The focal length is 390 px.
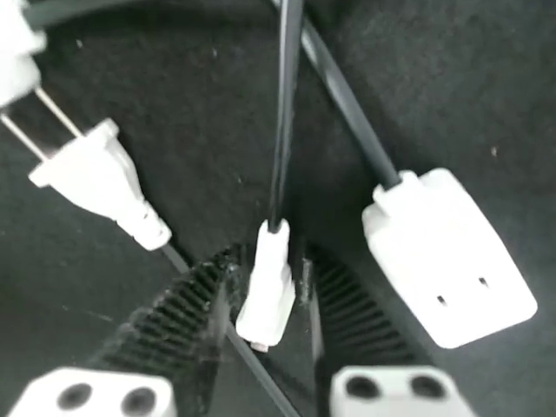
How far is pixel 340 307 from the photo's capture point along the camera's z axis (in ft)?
0.325

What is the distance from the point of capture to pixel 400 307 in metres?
0.138

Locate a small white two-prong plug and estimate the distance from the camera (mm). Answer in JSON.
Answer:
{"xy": [267, 292], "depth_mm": 115}

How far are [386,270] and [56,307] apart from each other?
0.383ft

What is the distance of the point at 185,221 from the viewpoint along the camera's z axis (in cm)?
12.1

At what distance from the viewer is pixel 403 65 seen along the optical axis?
95 millimetres

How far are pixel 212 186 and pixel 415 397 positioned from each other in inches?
2.86

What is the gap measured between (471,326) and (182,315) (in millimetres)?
81

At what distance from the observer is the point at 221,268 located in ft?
0.379

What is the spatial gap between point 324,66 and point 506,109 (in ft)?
0.156

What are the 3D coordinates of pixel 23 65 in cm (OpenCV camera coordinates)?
(-5.7, -3.1, 9.0)

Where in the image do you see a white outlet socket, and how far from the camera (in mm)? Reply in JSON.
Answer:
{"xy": [447, 257], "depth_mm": 103}

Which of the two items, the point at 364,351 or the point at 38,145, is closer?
the point at 364,351

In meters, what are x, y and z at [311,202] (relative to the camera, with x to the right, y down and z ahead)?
(0.011, 0.000, 0.116)

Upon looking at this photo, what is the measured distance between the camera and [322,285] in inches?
4.20

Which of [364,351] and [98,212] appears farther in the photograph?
[98,212]

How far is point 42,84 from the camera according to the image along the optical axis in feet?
0.329

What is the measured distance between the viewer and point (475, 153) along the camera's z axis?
0.106 metres

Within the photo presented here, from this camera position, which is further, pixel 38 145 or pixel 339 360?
pixel 38 145
